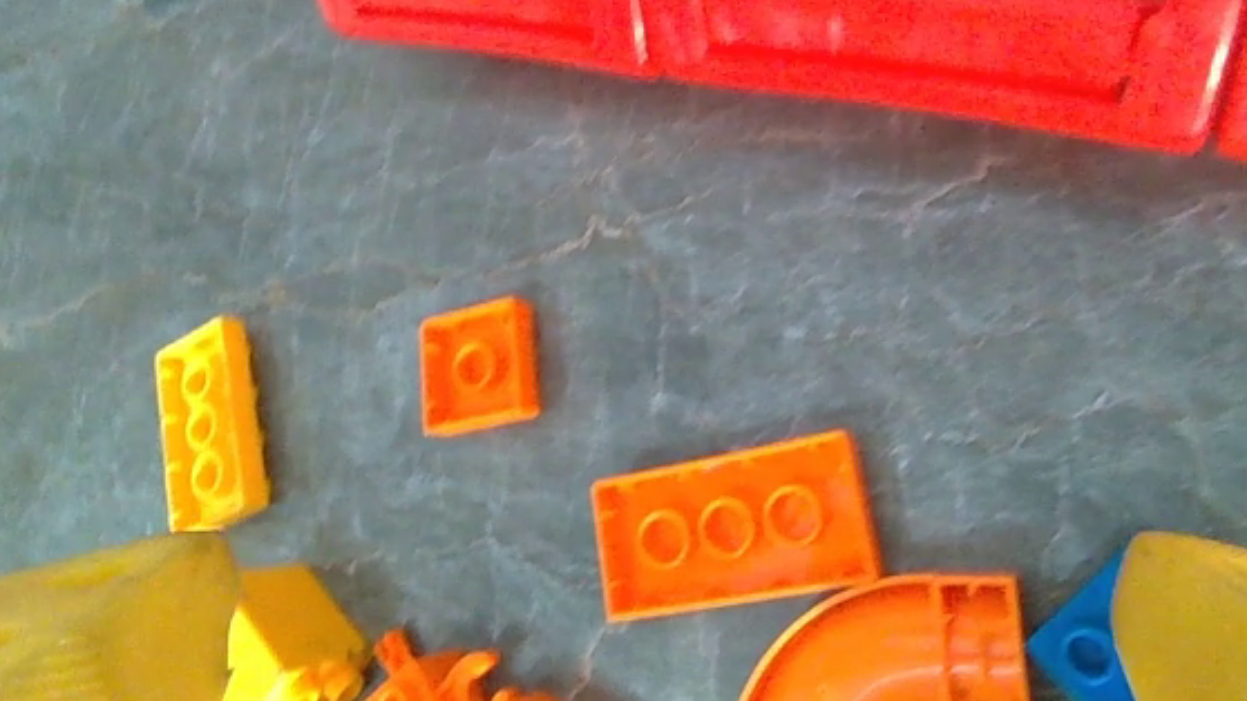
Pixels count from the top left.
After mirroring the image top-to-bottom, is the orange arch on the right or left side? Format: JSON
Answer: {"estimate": "right"}
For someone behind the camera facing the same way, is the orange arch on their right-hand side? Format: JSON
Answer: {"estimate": "yes"}
